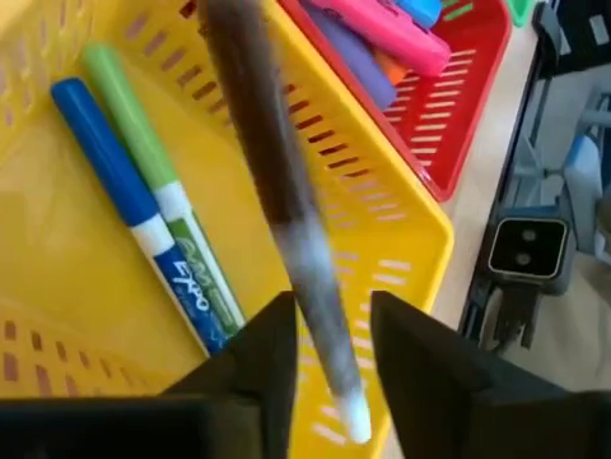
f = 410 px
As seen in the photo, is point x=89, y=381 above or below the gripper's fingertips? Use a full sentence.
In the photo, point x=89, y=381 is below the gripper's fingertips.

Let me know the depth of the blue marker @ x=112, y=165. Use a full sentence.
The camera is separated from the blue marker @ x=112, y=165 by 5.1 inches.

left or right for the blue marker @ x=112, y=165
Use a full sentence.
To grasp the blue marker @ x=112, y=165, the jaws have to slide left.

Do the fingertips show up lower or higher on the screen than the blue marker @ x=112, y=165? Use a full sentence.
In the image, the fingertips appear lower than the blue marker @ x=112, y=165.

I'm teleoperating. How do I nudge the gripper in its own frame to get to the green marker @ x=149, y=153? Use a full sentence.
Measured from the fingertips in the gripper frame, the green marker @ x=149, y=153 lies 2.3 inches left, 1.3 inches up and 1.6 inches forward.

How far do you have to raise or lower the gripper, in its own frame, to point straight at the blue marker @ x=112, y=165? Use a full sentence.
For the arm to point straight at the blue marker @ x=112, y=165, its up/down shift in the gripper's own frame is 1.2 inches up.

